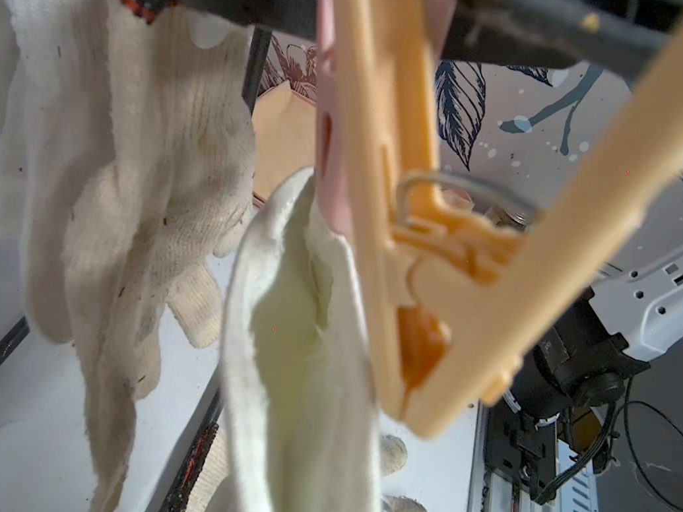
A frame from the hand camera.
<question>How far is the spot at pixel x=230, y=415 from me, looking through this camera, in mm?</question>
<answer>69</answer>
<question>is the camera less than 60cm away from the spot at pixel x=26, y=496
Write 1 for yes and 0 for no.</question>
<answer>1</answer>
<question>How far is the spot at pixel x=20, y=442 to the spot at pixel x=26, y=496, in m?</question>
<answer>0.039</answer>
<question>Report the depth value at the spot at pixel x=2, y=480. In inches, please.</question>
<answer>12.3</answer>
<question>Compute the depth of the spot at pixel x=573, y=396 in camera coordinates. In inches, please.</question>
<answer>18.6</answer>
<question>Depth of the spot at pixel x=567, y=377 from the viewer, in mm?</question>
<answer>467</answer>
